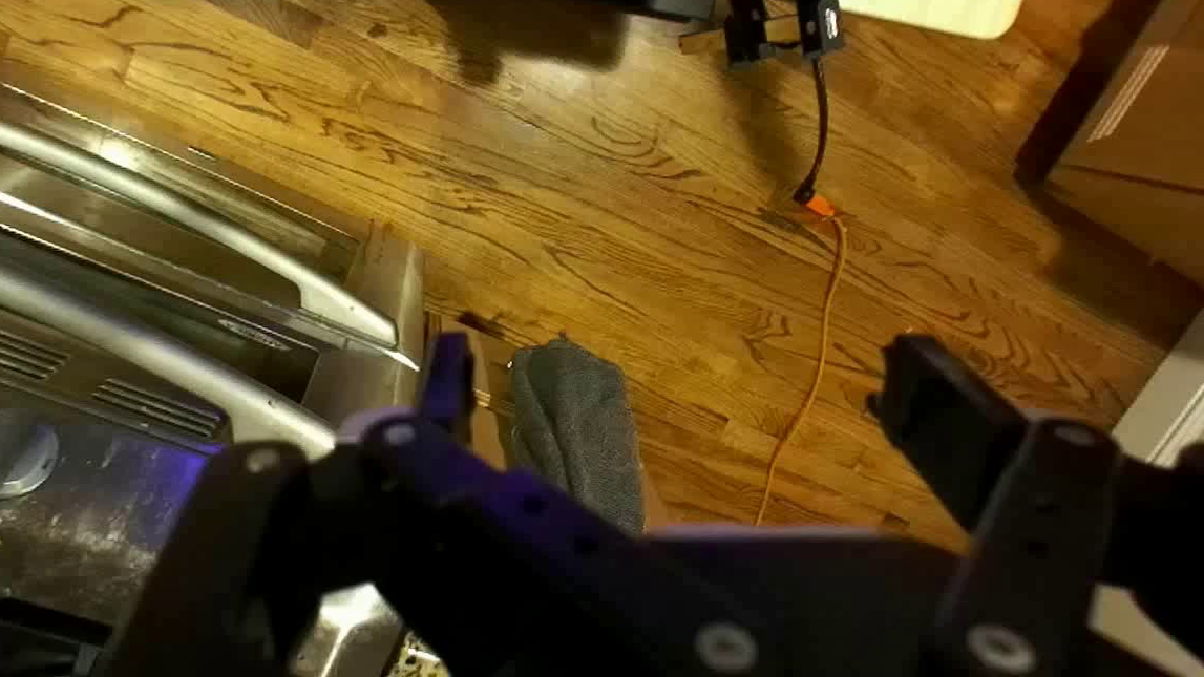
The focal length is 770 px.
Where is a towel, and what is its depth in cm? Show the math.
Pixel: (574, 415)
Edge pixels: (503, 449), (635, 430)
Size in pixels = √((635 − 503)² + (449 − 430)²) = 133 px
Actual size ≈ 16.4 cm
Distance = focal length × actual size ÷ size in pixels = 770 × 16.4 ÷ 133 = 94.9 cm
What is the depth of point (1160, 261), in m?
1.587
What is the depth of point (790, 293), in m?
1.519
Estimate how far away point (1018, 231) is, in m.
1.539
